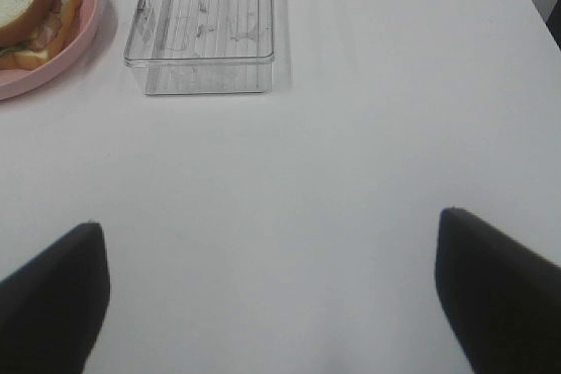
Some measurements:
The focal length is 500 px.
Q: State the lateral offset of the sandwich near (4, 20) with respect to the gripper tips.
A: left by 22.9 centimeters
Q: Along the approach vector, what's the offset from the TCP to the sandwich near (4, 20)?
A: 37.1 centimeters
